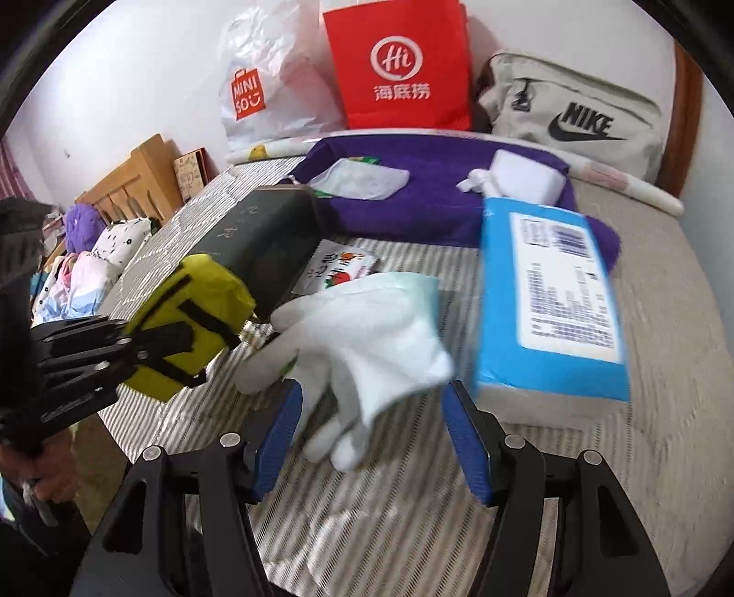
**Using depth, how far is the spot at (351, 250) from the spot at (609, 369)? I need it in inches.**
About 8.9 inches.

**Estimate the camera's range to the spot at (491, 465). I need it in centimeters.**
About 6.7 centimeters.

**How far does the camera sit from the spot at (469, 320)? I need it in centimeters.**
About 20.3 centimeters.

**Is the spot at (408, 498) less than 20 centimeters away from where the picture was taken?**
Yes.

